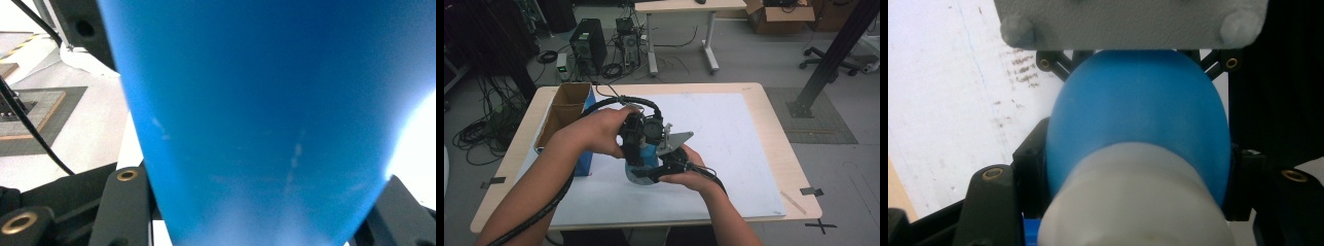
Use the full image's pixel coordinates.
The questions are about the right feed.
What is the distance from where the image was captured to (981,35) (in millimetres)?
273

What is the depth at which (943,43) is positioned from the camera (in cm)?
28.2

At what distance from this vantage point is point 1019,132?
12.05 inches

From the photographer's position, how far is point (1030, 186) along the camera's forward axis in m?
0.08

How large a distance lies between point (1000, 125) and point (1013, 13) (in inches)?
10.60

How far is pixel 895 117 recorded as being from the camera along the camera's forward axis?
12.80 inches

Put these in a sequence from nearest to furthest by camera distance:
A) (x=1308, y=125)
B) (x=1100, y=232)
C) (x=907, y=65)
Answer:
(x=1100, y=232) < (x=907, y=65) < (x=1308, y=125)

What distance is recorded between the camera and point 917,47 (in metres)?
0.29

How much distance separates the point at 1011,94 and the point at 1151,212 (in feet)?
0.93

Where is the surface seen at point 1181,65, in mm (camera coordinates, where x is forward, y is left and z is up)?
(74, -25, 19)

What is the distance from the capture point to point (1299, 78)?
0.31 metres

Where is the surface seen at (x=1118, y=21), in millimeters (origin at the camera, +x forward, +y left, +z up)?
(69, -4, 32)

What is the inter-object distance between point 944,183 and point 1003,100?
0.18 metres

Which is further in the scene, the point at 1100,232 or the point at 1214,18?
the point at 1214,18

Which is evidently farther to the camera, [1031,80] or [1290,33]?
[1290,33]

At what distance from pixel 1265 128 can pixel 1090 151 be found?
40.2 centimetres

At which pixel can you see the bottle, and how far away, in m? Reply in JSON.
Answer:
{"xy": [1140, 117], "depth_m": 0.066}

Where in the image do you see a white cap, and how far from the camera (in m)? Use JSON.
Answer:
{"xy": [1129, 205], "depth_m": 0.046}

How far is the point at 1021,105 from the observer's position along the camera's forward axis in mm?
293
